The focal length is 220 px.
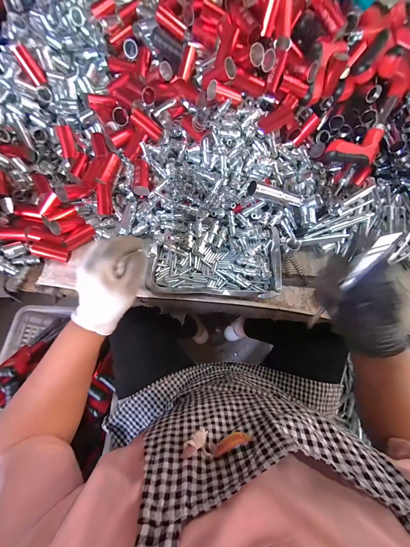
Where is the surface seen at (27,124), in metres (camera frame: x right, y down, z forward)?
(-0.410, -0.343, 0.500)

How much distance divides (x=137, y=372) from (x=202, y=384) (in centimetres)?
15.3

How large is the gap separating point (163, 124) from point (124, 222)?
9.75 inches

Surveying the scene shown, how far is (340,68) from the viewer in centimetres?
43.7

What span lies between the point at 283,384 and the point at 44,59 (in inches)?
35.40

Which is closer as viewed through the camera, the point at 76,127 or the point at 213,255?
the point at 213,255

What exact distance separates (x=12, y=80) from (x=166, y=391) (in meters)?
0.76

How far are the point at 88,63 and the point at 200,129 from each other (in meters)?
0.35

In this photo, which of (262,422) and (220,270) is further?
(220,270)

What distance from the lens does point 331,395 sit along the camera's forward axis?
49.9 cm

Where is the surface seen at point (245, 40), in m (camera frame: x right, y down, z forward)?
(0.079, -0.452, 0.420)

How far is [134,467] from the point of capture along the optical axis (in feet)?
0.66

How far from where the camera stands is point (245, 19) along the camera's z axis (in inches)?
15.64

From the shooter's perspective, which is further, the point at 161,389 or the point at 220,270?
the point at 161,389

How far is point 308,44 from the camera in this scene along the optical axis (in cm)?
46.9

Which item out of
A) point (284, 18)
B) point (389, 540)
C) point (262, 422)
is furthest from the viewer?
point (284, 18)

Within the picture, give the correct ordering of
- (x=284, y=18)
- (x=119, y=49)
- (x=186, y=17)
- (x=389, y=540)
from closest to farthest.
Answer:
1. (x=389, y=540)
2. (x=284, y=18)
3. (x=186, y=17)
4. (x=119, y=49)

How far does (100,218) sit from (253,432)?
0.47m

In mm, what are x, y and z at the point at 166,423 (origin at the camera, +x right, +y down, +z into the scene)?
(-46, 181, 262)

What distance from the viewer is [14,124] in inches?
18.64

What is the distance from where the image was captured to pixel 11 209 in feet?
1.52

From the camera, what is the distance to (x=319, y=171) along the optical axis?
49.8 centimetres

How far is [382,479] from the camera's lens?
0.19 metres
